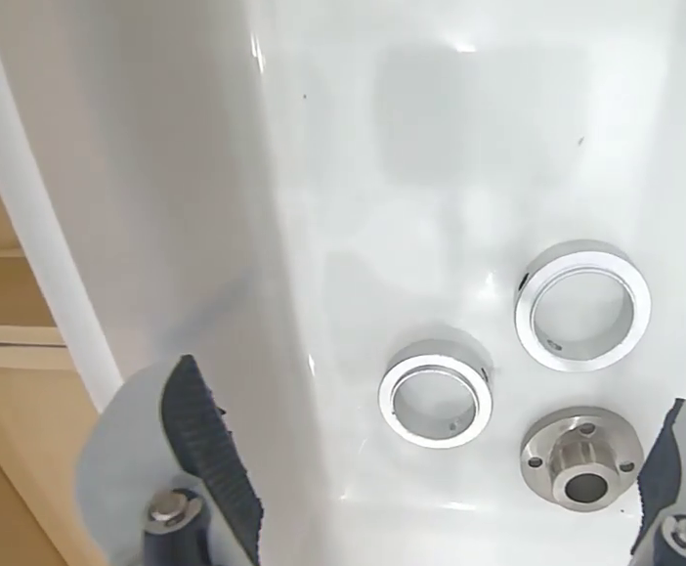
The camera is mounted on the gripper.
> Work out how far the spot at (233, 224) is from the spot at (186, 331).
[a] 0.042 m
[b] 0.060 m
a
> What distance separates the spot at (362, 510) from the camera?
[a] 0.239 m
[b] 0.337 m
a
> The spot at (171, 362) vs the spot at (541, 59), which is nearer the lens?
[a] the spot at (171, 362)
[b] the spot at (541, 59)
a
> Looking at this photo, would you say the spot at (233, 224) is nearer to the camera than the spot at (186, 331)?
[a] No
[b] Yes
a
